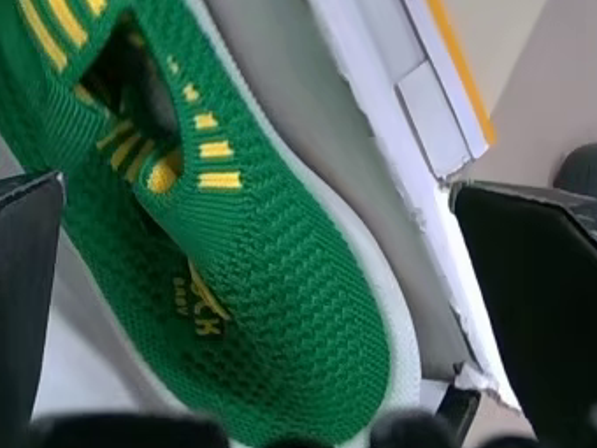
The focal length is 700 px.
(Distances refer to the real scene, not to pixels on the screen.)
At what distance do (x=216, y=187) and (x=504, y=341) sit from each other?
2.78 inches

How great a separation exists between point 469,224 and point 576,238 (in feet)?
0.086

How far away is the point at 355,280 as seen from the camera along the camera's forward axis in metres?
0.161

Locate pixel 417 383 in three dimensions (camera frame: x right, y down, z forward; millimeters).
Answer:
(28, 38, 174)

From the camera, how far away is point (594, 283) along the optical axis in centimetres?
7.5

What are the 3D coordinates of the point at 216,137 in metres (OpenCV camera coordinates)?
(-0.017, -0.018, 0.145)

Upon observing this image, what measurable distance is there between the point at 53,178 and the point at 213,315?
0.071 meters

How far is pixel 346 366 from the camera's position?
0.164m

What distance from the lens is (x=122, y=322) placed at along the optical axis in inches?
6.66

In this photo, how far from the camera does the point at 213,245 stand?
15.1 cm

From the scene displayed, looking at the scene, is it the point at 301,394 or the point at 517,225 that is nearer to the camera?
the point at 517,225

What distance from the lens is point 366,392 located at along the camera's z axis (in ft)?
0.545

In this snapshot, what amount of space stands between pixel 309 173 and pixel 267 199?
14 mm

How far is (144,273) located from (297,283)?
0.036 meters

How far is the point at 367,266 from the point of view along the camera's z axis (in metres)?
0.163

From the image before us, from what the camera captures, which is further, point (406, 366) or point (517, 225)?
point (406, 366)

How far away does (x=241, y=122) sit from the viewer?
0.146 meters

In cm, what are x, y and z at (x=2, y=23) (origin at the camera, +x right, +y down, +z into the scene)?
(-6.0, -4.1, 13.3)

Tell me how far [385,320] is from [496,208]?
0.250 feet

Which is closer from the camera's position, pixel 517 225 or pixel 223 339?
pixel 517 225

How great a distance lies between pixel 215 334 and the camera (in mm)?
164
